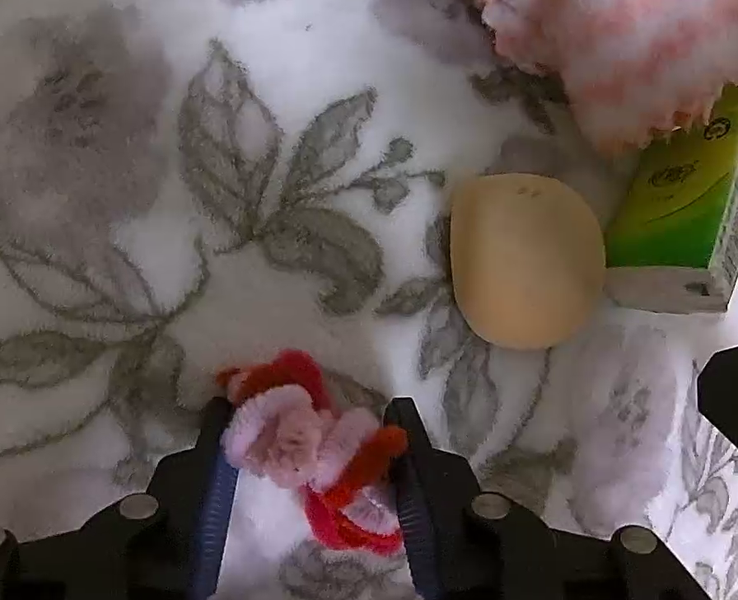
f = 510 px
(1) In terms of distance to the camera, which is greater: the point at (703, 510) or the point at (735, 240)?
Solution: point at (703, 510)
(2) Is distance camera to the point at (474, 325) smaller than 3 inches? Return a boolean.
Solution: False
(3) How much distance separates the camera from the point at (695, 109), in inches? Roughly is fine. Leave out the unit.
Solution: 4
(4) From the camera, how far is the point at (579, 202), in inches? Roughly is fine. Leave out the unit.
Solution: 5
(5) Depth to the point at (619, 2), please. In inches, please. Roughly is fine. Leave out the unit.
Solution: 4
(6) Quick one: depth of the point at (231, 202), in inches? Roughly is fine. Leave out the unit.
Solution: 5
